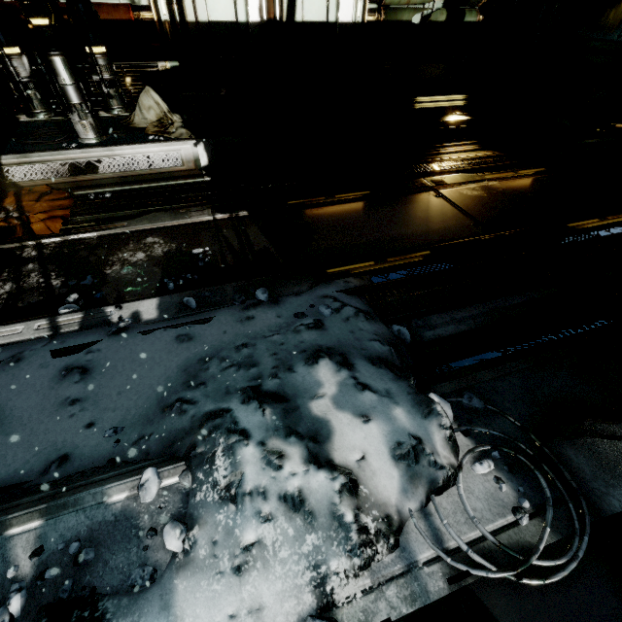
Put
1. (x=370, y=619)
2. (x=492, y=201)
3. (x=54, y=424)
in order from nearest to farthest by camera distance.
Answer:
(x=370, y=619), (x=54, y=424), (x=492, y=201)

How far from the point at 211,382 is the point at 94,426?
0.84 m

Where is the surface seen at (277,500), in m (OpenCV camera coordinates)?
(-0.15, 0.84, 1.38)

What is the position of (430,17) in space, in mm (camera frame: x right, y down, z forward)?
(2550, -6275, 6660)

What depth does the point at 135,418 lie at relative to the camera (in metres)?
2.21

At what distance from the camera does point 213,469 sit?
61.7 inches

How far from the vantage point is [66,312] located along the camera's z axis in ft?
9.90

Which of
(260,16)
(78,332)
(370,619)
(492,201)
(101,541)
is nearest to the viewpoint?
(370,619)

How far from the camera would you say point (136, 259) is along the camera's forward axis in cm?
369

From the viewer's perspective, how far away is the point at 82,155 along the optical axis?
495 centimetres

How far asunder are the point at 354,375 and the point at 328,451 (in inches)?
23.8

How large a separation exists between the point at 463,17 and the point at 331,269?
757 cm

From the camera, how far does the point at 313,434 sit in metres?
1.65

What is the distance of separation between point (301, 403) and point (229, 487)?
1.98 feet

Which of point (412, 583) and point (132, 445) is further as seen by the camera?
point (132, 445)

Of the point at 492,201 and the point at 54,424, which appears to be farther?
the point at 492,201

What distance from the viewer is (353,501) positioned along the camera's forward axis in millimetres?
1388

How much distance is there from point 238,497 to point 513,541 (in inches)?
52.0

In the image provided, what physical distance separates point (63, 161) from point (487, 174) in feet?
23.2

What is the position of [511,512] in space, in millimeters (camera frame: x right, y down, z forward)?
(1010, 1014, 1564)

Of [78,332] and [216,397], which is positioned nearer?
[216,397]

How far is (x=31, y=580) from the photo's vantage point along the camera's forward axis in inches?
53.1

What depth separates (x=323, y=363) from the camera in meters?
2.16
